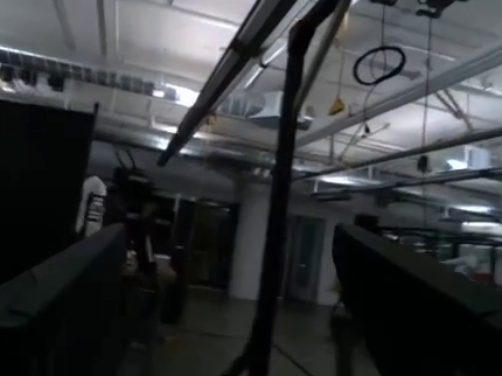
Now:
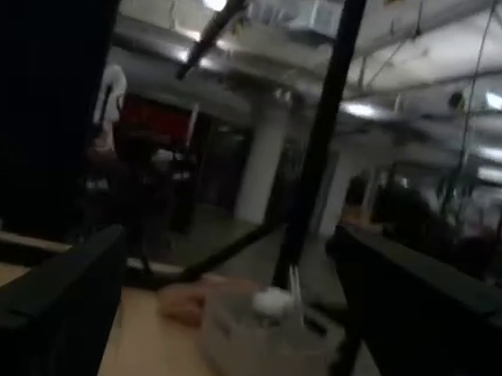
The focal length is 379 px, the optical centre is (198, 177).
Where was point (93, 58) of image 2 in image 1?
[71, 192]
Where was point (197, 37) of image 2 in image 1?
[175, 131]
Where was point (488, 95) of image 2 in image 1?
[449, 160]
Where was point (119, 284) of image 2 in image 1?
on the gripper
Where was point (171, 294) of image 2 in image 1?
out of view
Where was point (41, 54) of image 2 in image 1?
[23, 192]
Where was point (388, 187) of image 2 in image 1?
hidden
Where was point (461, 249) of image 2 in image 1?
hidden
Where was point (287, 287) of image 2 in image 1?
out of view
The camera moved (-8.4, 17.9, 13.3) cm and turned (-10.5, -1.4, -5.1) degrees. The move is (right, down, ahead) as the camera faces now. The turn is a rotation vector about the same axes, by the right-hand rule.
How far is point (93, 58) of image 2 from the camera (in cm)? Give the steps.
Same point in image 1: (71, 192)
Lens distortion: small
Without the rotation = (71, 192) rotated by (10.5, 1.4, 5.1) degrees = (82, 111)
Shift in y = 111 − 58 = 53 px
Pixels from centre = 111 − 177 = -66 px
Depth = (focal length × move down − pixels from centre × move ahead) / shift = (379 × 17.9 − (-66) × 13.3) / 53 = (6784.1 − (-877.8)) / 53 = 7661.9 / 53 = 144.6 cm
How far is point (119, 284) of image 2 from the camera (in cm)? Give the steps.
Same point in image 1: it moves with the camera, so can't triangulate
Estimated depth ≈ 9.9 cm
